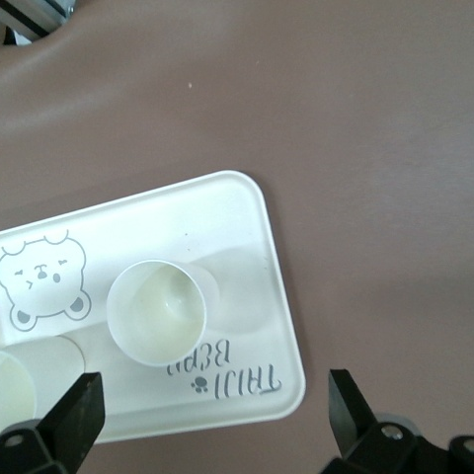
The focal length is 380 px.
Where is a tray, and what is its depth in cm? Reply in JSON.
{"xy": [44, 274], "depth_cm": 38.3}
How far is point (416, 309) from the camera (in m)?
0.320
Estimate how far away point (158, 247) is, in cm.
36.0
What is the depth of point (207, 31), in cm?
35.2
